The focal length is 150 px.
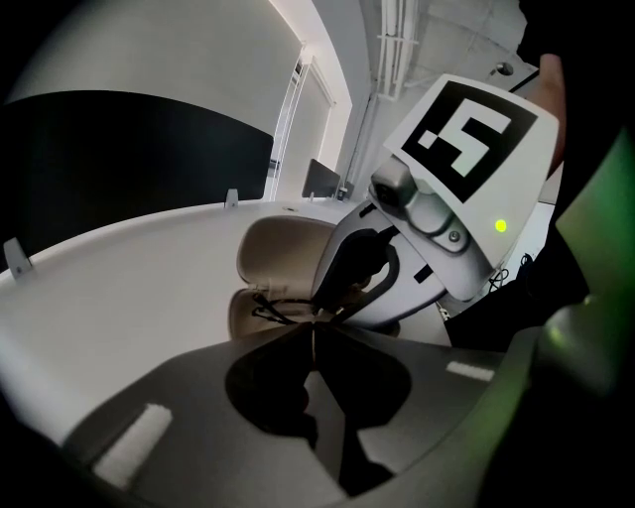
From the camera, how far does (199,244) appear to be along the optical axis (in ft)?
0.712

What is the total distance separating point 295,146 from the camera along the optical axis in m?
0.974

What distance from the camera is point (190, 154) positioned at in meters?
0.241

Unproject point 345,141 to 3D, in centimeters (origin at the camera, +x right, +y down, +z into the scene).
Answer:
(35.8, -127.7, 147.5)

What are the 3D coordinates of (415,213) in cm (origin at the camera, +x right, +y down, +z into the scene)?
(6.3, -2.4, 8.2)

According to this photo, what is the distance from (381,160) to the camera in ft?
8.011

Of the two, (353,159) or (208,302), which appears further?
(353,159)

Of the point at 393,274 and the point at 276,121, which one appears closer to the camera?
the point at 393,274

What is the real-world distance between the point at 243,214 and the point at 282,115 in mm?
782

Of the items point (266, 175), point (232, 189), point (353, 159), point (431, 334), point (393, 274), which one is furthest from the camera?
point (353, 159)

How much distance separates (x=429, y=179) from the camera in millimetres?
65

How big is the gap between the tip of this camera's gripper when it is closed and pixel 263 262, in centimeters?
9.0

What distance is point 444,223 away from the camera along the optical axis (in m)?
0.069

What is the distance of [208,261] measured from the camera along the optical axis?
0.625ft

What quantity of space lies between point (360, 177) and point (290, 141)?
217.8 centimetres

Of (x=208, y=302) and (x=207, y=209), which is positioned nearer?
(x=208, y=302)

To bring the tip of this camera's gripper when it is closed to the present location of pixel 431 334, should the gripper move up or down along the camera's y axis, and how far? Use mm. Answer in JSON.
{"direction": "down", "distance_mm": 67}

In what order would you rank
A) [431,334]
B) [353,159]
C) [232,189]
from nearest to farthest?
[431,334], [232,189], [353,159]

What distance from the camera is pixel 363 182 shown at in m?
2.683

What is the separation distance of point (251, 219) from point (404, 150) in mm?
378

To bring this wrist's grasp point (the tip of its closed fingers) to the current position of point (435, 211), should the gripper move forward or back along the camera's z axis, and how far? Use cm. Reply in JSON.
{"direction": "back", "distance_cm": 3.7}

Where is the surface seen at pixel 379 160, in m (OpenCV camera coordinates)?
(1.233, -1.749, 2.454)

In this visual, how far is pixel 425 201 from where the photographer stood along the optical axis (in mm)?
77

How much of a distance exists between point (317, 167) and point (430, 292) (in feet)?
3.170

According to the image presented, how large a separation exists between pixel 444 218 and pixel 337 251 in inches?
3.59

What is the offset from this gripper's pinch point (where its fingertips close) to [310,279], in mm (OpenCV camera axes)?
(-13, -22, 60)

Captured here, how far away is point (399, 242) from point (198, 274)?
0.222 metres
